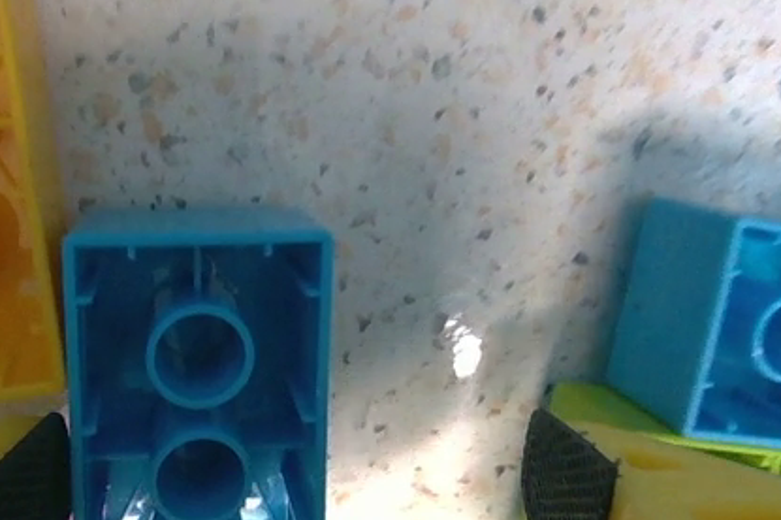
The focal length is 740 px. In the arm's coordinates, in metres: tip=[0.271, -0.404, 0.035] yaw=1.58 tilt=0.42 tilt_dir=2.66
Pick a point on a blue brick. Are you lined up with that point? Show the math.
Blue brick: at (198, 379)
Spot straight below the gripper: (299, 456)
Gap right in the picture ~ -0.012 m
Gap up in the picture ~ 0.009 m
Picture right, in the arm's axes = (cos(yaw), sin(yaw)) = (cos(1.58), sin(1.58)) = (-0.009, 1.000)
Picture up, in the arm's axes = (-sin(yaw), cos(yaw)) = (-1.000, -0.009)
Move = gap right * picture right + gap up * picture up = -0.012 * (-0.009, 1.000) + 0.009 * (-1.000, -0.009) = (-0.009, -0.012) m
New position = tip + move = (0.271, -0.404) + (-0.009, -0.012) = (0.262, -0.416) m
Distance to move = sqrt((-0.009)**2 + (-0.012)**2) = 0.015 m
Lined up (within 0.02 m)? 0.015 < 0.02, so yes
